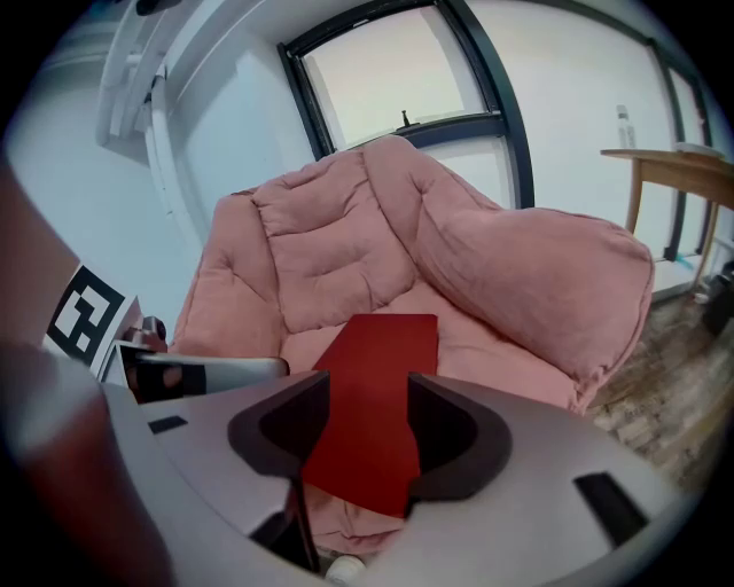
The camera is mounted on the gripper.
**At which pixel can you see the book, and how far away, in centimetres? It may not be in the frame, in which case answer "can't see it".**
(377, 390), 14.6 centimeters

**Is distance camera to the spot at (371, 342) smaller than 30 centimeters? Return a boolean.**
True

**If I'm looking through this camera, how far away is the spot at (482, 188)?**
64.3 centimeters.

